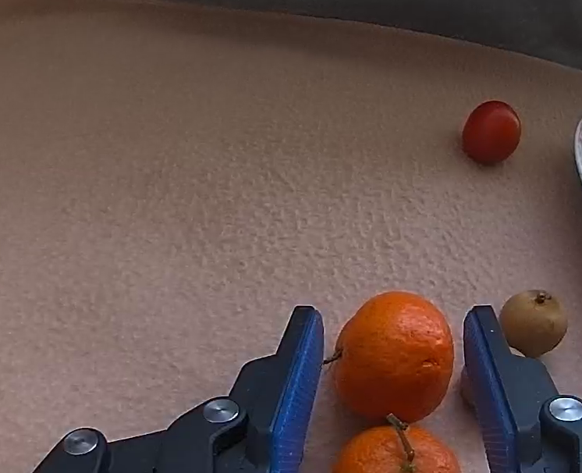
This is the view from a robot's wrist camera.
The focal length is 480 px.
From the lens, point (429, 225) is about 0.199 m away.
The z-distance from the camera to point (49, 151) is 0.180 m.
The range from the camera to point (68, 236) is 0.162 m.
